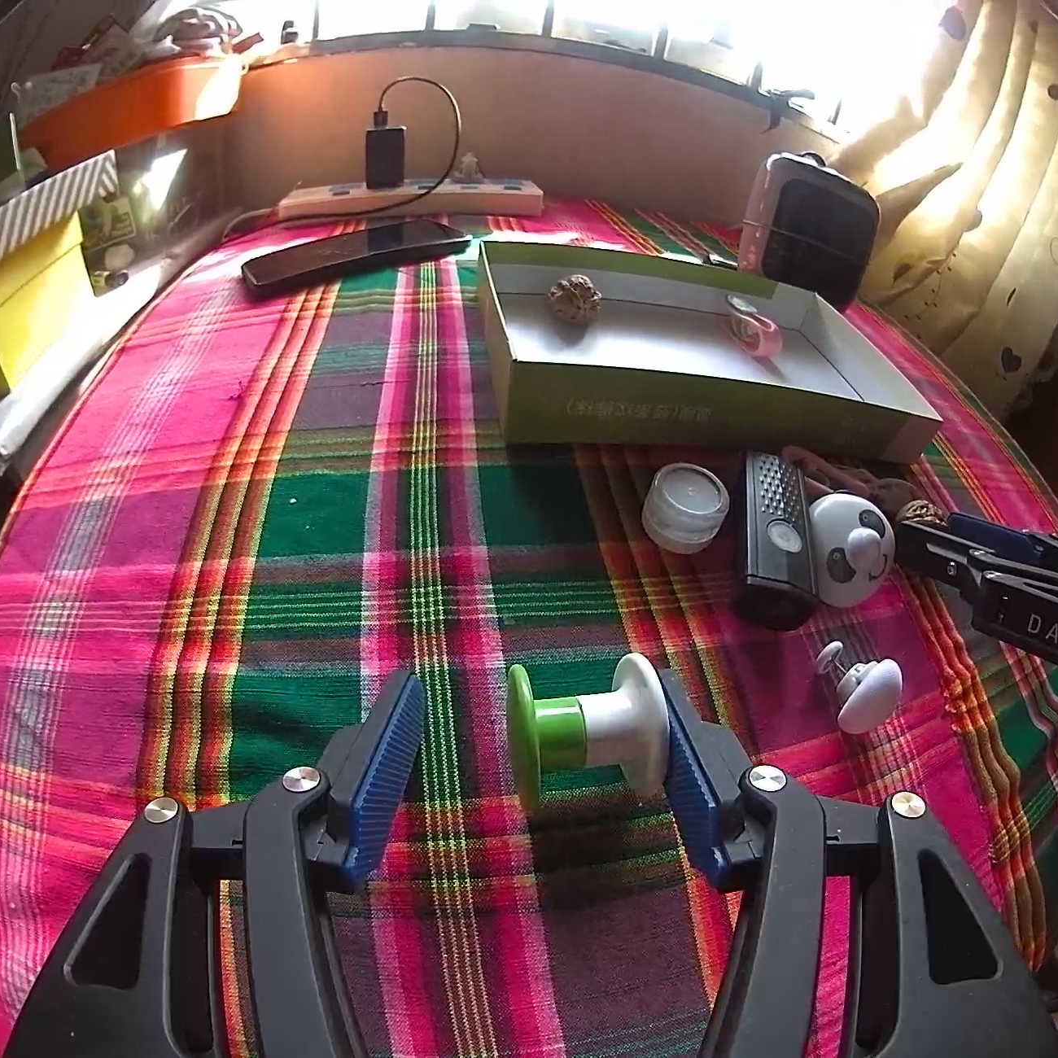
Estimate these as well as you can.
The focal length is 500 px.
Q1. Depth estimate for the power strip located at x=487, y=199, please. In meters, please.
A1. roughly 0.387 m

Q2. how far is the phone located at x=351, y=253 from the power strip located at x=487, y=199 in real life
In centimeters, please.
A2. roughly 18.8 cm

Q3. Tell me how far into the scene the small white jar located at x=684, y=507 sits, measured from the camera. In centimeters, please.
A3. roughly 15.4 cm

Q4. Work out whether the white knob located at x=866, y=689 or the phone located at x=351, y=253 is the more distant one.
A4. the phone

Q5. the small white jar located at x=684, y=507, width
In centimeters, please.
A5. roughly 2.6 cm

